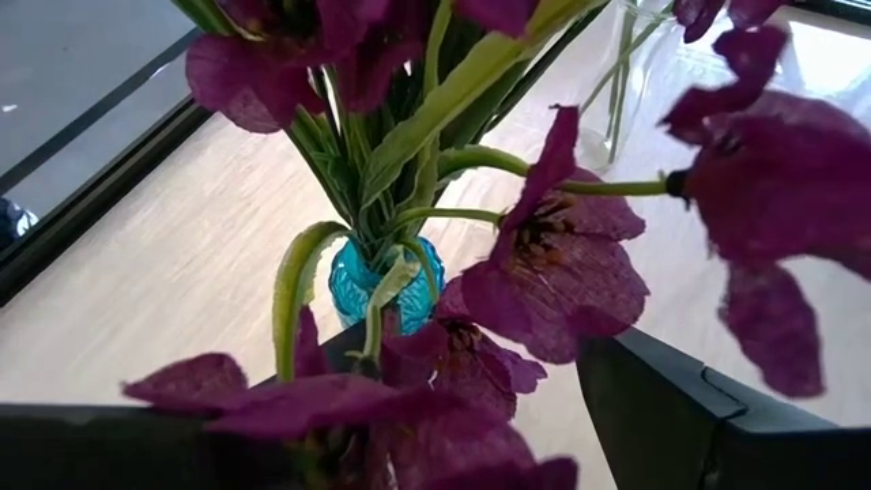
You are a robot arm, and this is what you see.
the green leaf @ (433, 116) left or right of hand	left
